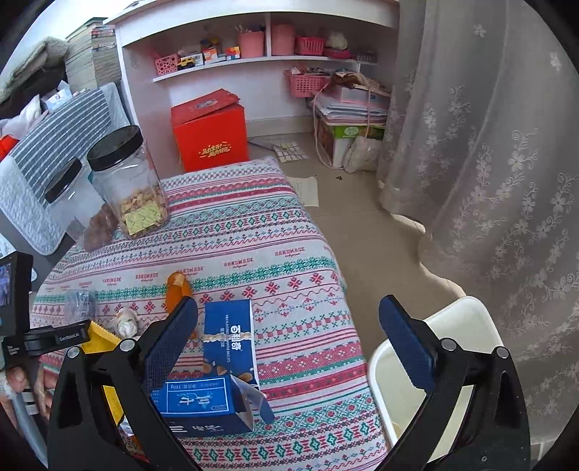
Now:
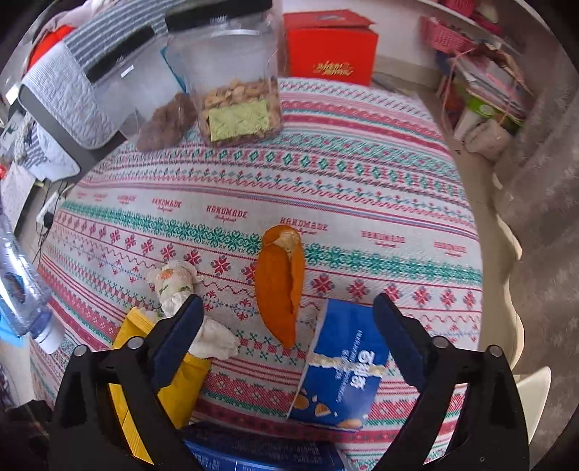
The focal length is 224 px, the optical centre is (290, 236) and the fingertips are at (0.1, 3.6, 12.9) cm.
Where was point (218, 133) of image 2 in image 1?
[132, 229]
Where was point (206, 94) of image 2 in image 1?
[121, 203]
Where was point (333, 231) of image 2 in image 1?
[207, 268]
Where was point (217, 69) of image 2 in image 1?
[123, 187]
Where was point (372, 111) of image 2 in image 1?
[227, 183]
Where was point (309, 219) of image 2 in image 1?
[192, 266]
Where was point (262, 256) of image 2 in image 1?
[168, 292]
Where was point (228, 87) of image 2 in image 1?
[133, 195]
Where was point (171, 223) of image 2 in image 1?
[117, 291]
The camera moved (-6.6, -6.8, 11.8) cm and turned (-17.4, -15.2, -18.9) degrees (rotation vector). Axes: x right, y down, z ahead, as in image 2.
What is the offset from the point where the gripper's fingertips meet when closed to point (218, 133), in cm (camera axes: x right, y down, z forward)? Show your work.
Match in image 1: (132, 229)
Lens distortion: too large to triangulate
Depth by eye ≈ 21.7 cm
Right of the camera ≈ -7.9 cm
Down from the camera ≈ -11.2 cm
From the fingertips = (right, down, depth) - fingertips = (-7.9, -11.2, 21.7) - (0.1, 3.6, 12.9) = (-8.0, -14.8, 8.8) cm
Is that point where the fingertips would close? no
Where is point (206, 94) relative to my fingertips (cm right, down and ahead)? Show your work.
Match in image 1: (121, 203)
Lens distortion: too large to triangulate
Depth by eye ≈ 16.8 cm
Right of the camera ≈ -7.8 cm
Down from the camera ≈ -13.3 cm
From the fingertips = (right, down, depth) - fingertips = (-7.8, -13.3, 16.8) - (0.1, 3.6, 12.9) = (-7.9, -16.9, 3.9) cm
Is that point where the fingertips would close? no
